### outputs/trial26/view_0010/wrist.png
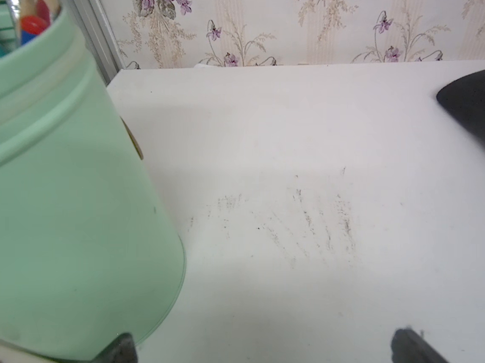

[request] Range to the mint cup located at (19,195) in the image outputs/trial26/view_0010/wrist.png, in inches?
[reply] 4.0
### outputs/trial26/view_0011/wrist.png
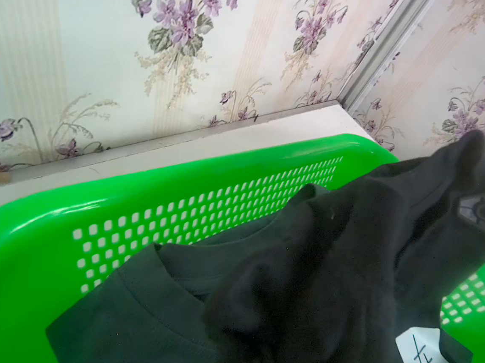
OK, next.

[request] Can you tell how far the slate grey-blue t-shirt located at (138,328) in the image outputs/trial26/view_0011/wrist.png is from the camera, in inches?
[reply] 7.2
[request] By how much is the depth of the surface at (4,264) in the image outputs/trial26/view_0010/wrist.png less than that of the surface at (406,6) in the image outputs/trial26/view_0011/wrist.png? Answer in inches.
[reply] 14.7
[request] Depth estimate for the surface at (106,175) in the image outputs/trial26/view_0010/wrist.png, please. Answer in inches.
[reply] 5.1
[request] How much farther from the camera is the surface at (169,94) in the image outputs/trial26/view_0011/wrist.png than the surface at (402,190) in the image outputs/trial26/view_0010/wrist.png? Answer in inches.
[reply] 3.8
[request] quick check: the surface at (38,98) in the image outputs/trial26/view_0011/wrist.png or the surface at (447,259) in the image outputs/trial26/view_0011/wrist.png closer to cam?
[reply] surface at (447,259) in the image outputs/trial26/view_0011/wrist.png
